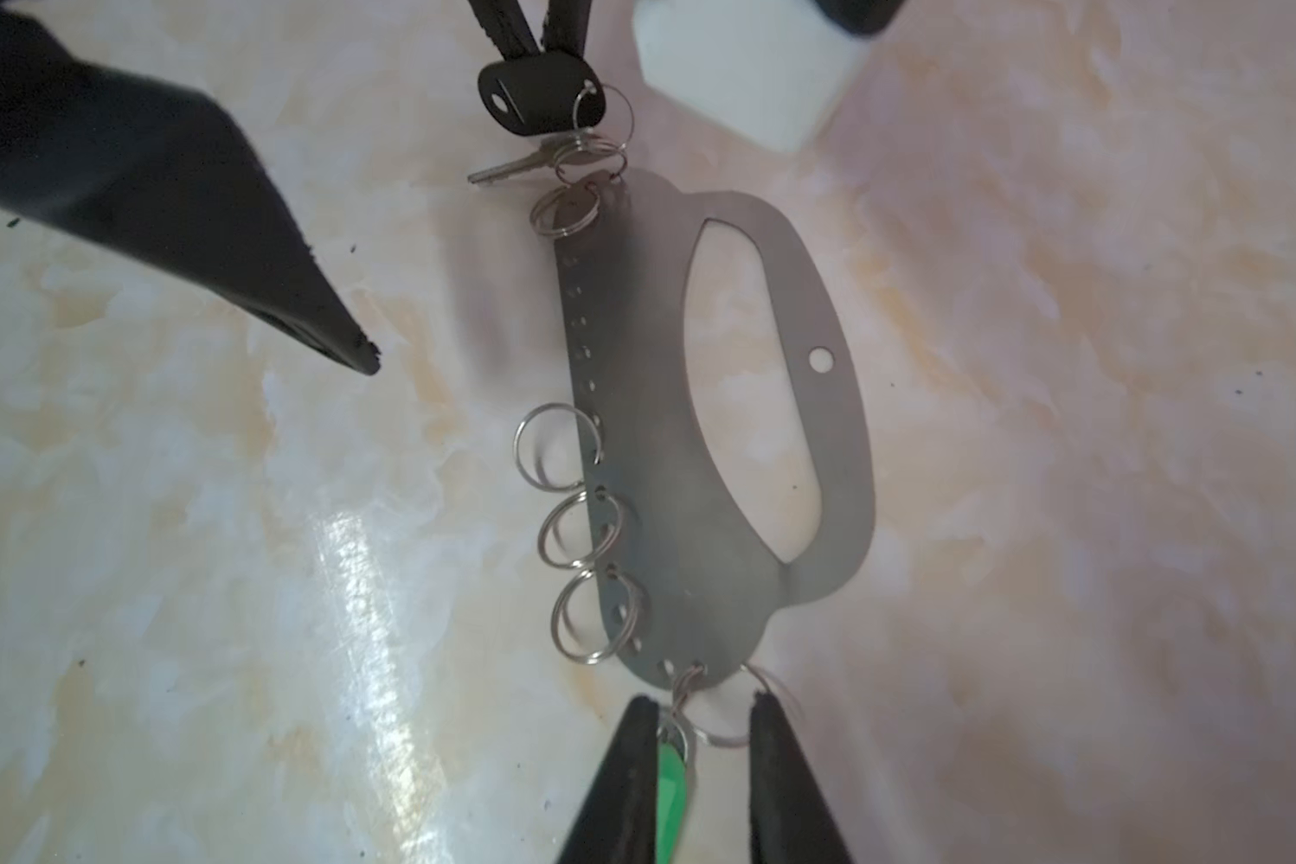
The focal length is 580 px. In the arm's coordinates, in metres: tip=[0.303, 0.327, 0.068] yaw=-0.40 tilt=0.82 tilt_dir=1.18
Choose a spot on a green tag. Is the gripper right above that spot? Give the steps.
Green tag: pixel (672, 796)
Going straight down, the gripper lands at: (697, 690)
Gap right in the picture ≈ -0.006 m
Gap up in the picture ≈ -0.022 m
Picture right, in the arm's axes = (cos(yaw), sin(yaw)) = (cos(-0.40), sin(-0.40)) = (0.921, -0.389)
Picture up, in the arm's axes = (-sin(yaw), cos(yaw)) = (0.389, 0.921)
Move = gap right × picture right + gap up × picture up = -0.006 × (0.921, -0.389) + (-0.022) × (0.389, 0.921) = (-0.014, -0.018) m
New position = tip + move = (0.303, 0.327) + (-0.014, -0.018) = (0.289, 0.309) m
Distance to move = √((-0.014)² + (-0.018)²) = 0.023 m
Lined up (within 0.02 m)? 0.023 ≥ 0.02, so no
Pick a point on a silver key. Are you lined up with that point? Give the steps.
Silver key: pixel (551, 147)
Going straight down, the gripper lands at: (697, 690)
Gap right in the picture ≈ -0.049 m
Gap up in the picture ≈ 0.160 m
Picture right, in the arm's axes = (cos(yaw), sin(yaw)) = (cos(-0.40), sin(-0.40)) = (0.921, -0.389)
Picture up, in the arm's axes = (-sin(yaw), cos(yaw)) = (0.389, 0.921)
Move = gap right × picture right + gap up × picture up = -0.049 × (0.921, -0.389) + 0.160 × (0.389, 0.921) = (0.017, 0.166) m
New position = tip + move = (0.303, 0.327) + (0.017, 0.166) = (0.320, 0.493) m
Distance to move = √(0.017² + 0.166²) = 0.167 m
Lined up (within 0.02 m)? 0.167 ≥ 0.02, so no
